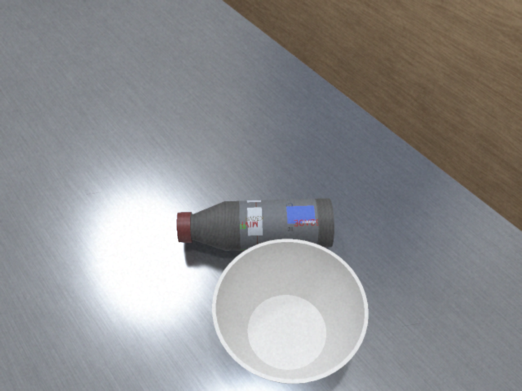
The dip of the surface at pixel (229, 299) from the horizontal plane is 65 degrees.
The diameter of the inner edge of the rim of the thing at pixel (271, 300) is 12 centimeters.
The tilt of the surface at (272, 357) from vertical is 90 degrees.
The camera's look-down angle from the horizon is 53 degrees.
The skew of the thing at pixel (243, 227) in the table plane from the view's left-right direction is 3 degrees.
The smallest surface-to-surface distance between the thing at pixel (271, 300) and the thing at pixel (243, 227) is 3 centimeters.
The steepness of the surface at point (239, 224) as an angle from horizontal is 32 degrees.
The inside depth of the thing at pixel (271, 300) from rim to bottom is 5 centimeters.
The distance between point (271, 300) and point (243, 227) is 7 centimeters.
